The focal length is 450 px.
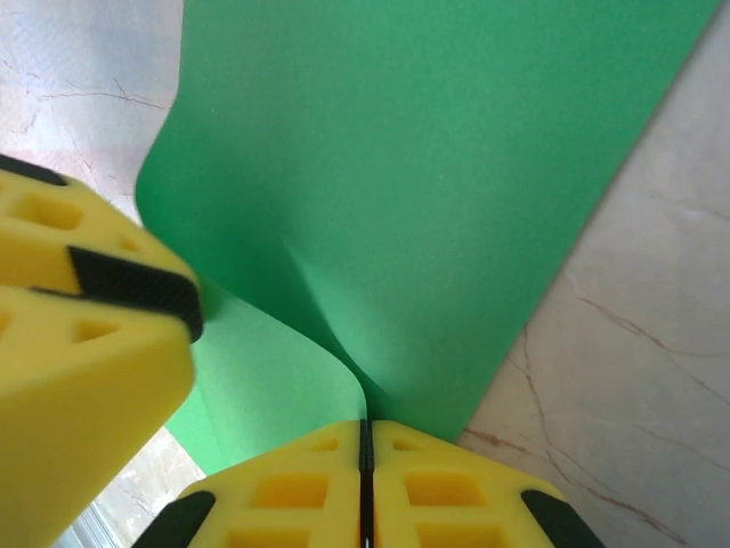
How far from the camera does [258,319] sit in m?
0.106

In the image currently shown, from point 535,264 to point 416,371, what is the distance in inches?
1.18

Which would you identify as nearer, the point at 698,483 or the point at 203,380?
the point at 698,483

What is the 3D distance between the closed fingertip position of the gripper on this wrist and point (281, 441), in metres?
0.032

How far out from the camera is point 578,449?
68 mm

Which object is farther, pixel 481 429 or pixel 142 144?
pixel 142 144

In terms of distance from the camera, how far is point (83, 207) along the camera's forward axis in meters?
0.085

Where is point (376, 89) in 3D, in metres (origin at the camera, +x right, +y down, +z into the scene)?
(0.003, -0.030, 0.073)

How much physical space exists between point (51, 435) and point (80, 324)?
0.015 metres

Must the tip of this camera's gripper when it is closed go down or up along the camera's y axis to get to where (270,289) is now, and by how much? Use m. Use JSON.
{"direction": "up", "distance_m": 0.032}

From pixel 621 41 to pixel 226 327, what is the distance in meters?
0.099

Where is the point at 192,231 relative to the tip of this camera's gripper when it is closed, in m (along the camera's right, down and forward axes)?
(-0.046, -0.047, 0.025)

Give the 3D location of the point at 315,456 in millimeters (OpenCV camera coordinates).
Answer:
(-7, 30, 74)

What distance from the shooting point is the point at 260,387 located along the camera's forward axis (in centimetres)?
11.4

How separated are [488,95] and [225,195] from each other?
0.066 m

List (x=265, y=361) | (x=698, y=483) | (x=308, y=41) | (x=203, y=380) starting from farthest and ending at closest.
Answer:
(x=203, y=380) > (x=265, y=361) > (x=308, y=41) > (x=698, y=483)

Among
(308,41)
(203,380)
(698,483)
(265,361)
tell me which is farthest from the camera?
(203,380)

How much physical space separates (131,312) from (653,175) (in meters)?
0.074

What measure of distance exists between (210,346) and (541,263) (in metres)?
0.091

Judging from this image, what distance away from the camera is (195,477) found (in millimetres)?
164

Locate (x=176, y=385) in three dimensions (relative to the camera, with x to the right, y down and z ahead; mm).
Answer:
(-30, 18, 72)

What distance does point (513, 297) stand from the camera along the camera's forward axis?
68mm

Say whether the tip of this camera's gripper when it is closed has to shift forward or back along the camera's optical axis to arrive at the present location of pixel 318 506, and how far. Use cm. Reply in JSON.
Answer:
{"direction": "back", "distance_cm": 2.3}

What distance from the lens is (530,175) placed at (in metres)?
0.061

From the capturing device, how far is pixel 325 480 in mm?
68

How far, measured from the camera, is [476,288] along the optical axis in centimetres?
7.1

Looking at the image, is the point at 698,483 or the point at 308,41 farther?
the point at 308,41
